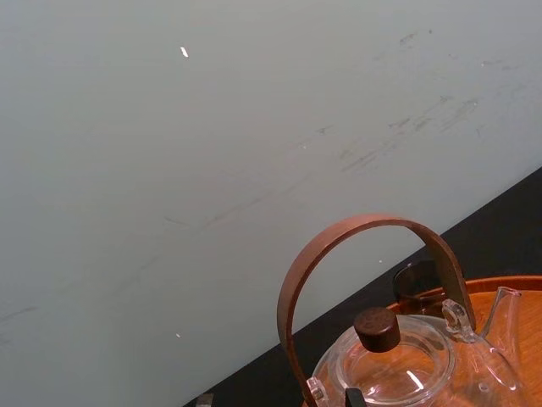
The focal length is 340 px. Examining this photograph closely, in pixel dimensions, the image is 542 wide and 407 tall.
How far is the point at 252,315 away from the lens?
38.3 cm

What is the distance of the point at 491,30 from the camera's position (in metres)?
0.457

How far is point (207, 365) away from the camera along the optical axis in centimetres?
37.0

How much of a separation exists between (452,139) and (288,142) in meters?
0.241

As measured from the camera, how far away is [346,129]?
0.408m

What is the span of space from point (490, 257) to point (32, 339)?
1.529ft

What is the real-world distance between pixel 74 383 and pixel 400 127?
46.5cm

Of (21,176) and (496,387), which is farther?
(21,176)

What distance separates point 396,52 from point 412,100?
0.208 ft

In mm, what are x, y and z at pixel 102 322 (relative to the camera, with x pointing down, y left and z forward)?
(120, 172, 336)

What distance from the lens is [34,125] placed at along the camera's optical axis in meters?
0.314

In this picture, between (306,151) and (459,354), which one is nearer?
(459,354)

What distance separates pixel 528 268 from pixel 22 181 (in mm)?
480

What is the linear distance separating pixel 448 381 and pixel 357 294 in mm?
228

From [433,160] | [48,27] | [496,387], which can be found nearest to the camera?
[496,387]

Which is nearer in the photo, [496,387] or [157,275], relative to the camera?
[496,387]

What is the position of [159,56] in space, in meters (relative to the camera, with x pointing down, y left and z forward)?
(-0.149, 0.115, 0.337)

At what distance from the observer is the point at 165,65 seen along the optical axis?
1.114ft

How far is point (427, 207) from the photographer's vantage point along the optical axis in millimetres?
453

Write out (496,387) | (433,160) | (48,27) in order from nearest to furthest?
(496,387)
(48,27)
(433,160)

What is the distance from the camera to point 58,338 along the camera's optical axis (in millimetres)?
323

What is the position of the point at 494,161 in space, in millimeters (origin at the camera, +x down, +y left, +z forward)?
(-62, -322, 487)

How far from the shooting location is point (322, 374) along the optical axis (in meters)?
0.206
